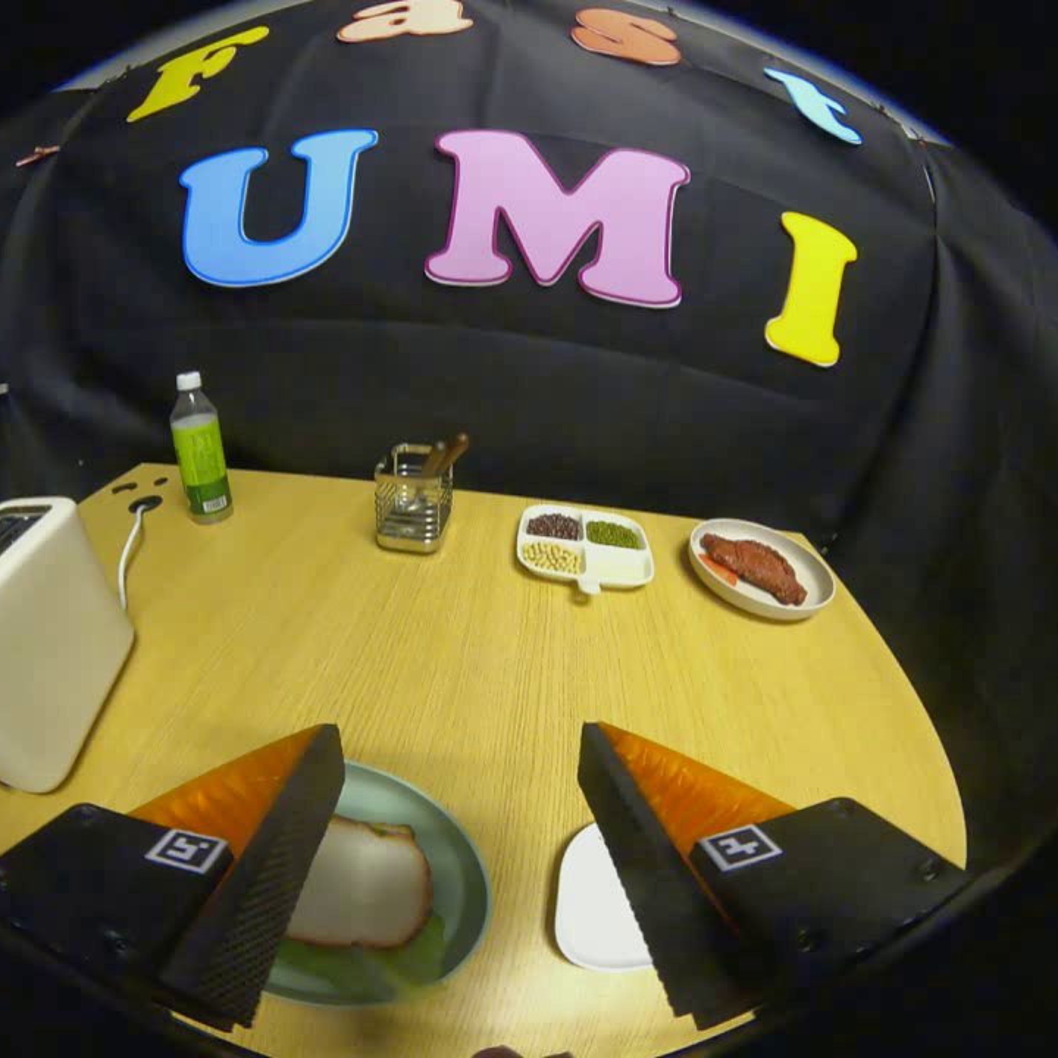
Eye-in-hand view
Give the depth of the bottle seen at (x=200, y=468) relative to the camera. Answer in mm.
Depth: 512 mm.
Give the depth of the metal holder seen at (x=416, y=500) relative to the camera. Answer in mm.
Depth: 509 mm.
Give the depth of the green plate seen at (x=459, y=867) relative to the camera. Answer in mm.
Depth: 216 mm.
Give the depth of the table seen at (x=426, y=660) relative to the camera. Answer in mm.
Depth: 388 mm.
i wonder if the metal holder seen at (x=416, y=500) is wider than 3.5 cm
yes
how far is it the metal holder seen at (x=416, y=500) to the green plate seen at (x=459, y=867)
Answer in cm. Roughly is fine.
The distance is about 40 cm.
